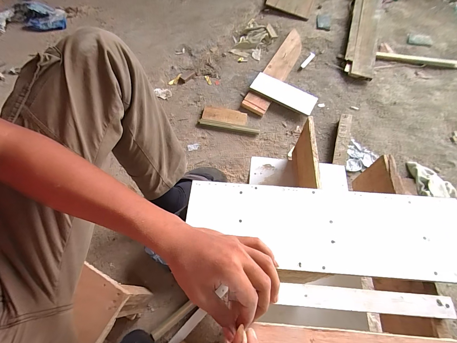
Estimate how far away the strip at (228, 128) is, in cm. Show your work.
Endpoints: (197, 121), (259, 132)
Physical span ≈ 23.8 cm
Apparent span = sqrt((259 - 197)^2 + (132 - 121)^2) = 63 px
Focal length ≈ 230 px
Depth = focal length * physical span / apparent span = 230 * 23.8 / 63 = 86.9 cm
